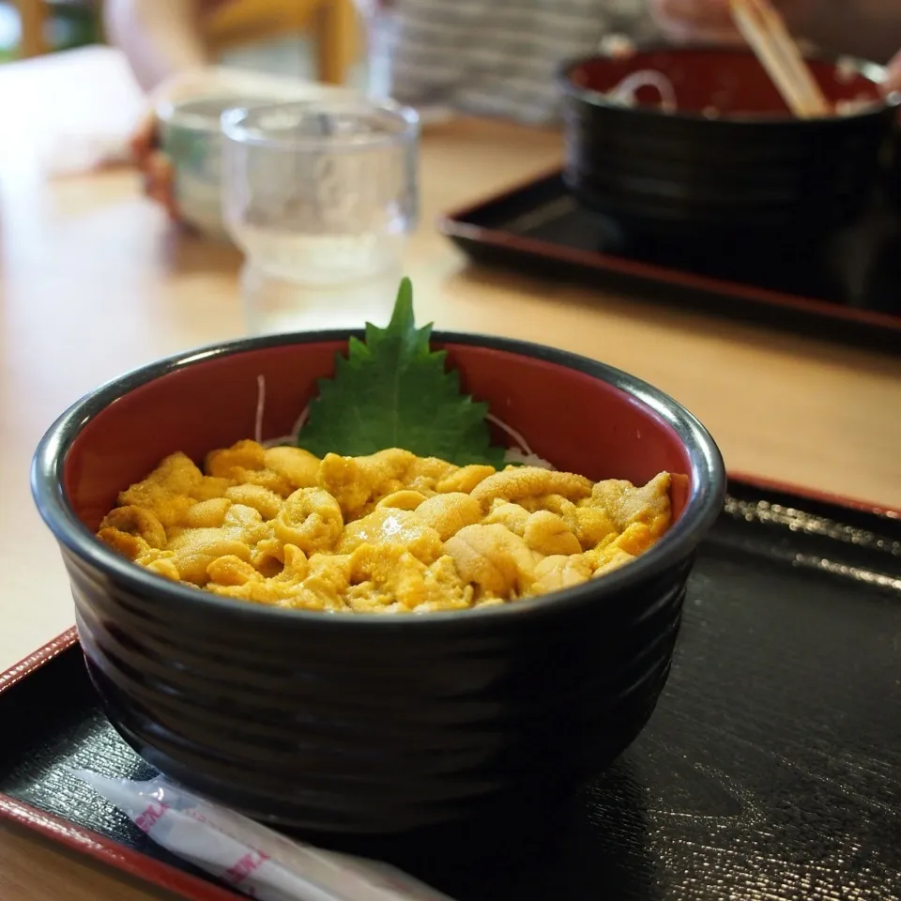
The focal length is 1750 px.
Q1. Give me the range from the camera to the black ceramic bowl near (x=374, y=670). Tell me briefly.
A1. Approximately 35.2 cm.

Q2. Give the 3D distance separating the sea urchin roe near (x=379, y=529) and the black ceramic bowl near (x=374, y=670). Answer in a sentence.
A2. That's roughly 7.0 cm.

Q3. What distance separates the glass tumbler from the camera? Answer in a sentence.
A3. It's about 65.6 cm away.

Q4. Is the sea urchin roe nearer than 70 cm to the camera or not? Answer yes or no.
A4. Yes.

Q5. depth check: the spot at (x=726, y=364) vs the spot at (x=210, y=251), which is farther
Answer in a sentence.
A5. It's the spot at (x=210, y=251).

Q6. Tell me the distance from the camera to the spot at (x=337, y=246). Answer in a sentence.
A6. I'd estimate 65.7 cm.

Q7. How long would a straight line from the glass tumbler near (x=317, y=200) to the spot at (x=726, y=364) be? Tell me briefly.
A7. ~16.4 cm

